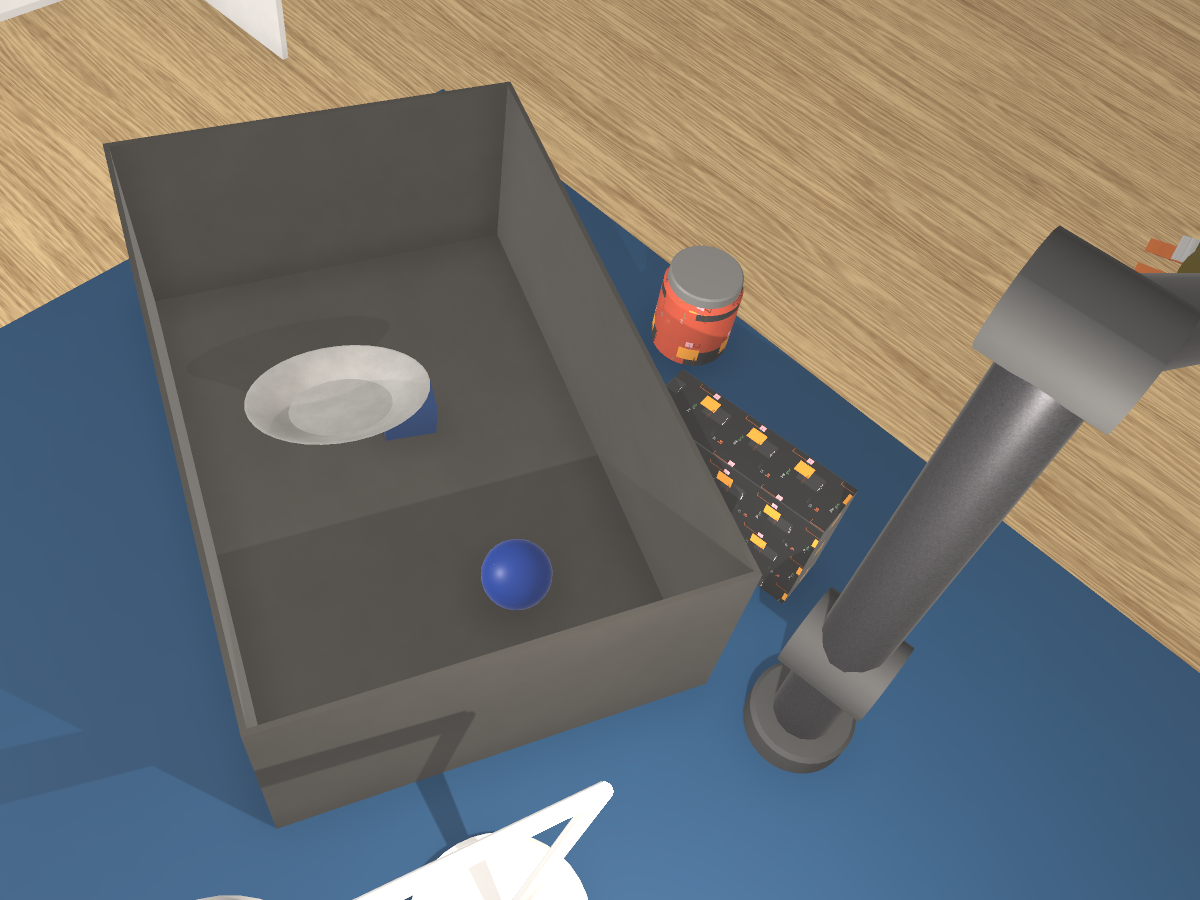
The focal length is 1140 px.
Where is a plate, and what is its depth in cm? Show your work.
Location: (337, 394)
Edge pixels: (245, 410), (429, 379)
Apparent size = √((429 - 245)² + (410 - 379)²) = 187 px
Real size ≈ 17.7 cm
Depth = focal length · real size / apparent size = 1140 · 17.7 / 187 = 107.9 cm
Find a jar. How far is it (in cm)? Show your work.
Location: (697, 305)
Edge pixels: (659, 296), (735, 315)
Apparent size = √((735 - 659)² + (315 - 296)²) = 78 px
Real size ≈ 8.4 cm
Depth = focal length · real size / apparent size = 1140 · 8.4 / 78 = 122.8 cm
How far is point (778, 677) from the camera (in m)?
1.047
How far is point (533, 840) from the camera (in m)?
0.958
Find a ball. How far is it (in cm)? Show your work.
Location: (516, 574)
Edge pixels: (481, 574), (551, 574)
Apparent size = 551 - 481 = 70 px
Real size ≈ 6.4 cm
Depth = focal length · real size / apparent size = 1140 · 6.4 / 70 = 104.2 cm
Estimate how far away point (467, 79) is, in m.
2.473
